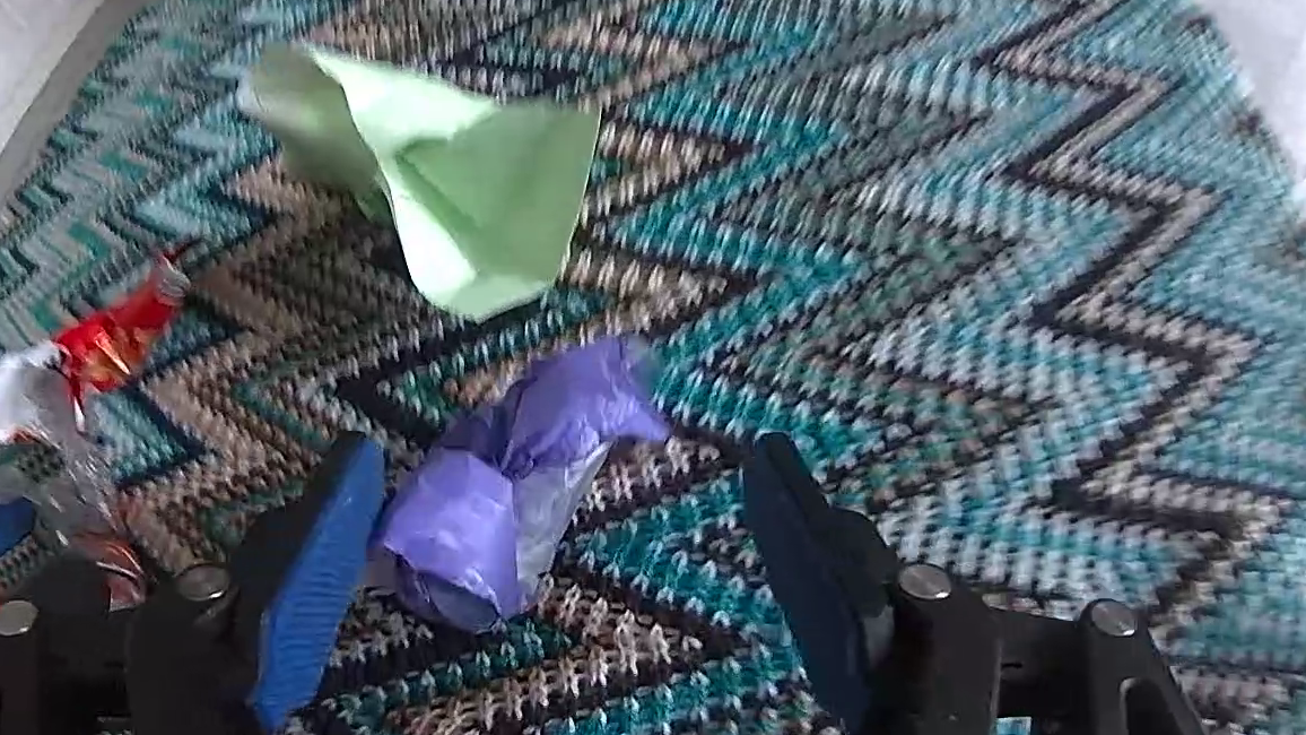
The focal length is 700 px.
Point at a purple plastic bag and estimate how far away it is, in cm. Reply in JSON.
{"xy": [470, 535], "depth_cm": 11.2}
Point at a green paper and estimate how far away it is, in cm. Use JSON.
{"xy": [482, 182], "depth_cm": 16.0}
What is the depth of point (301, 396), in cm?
17.8
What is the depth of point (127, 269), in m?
0.24
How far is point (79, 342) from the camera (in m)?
0.20
